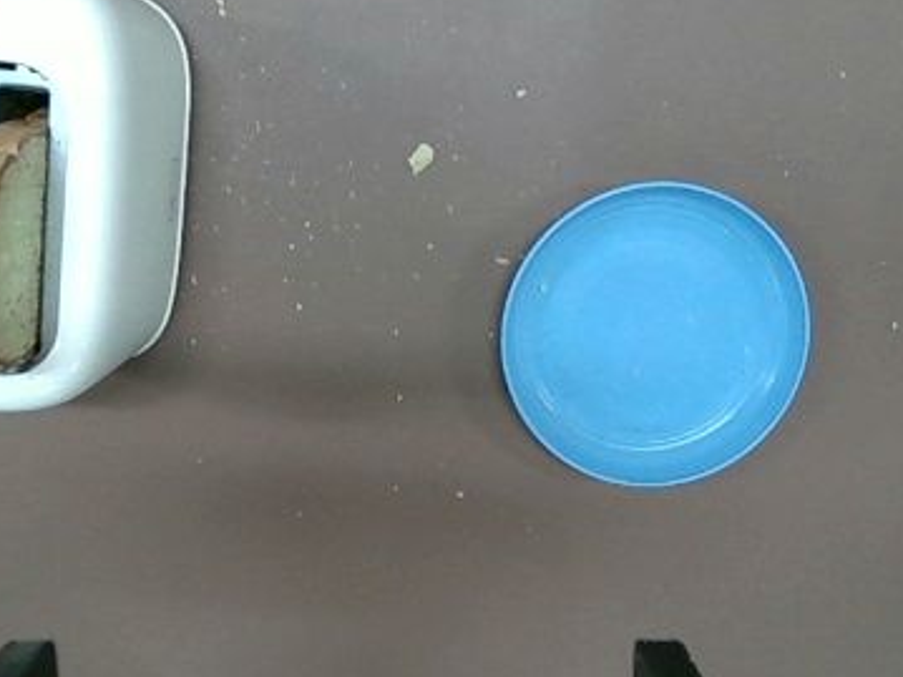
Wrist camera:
To pick up the blue plate, how wide is it across? A rough figure will do. 8 in
What's the depth to the white toaster? A rough figure will do. 20 in
Work out how far the blue plate is from the camera's viewpoint. A rough figure will do. 25 in
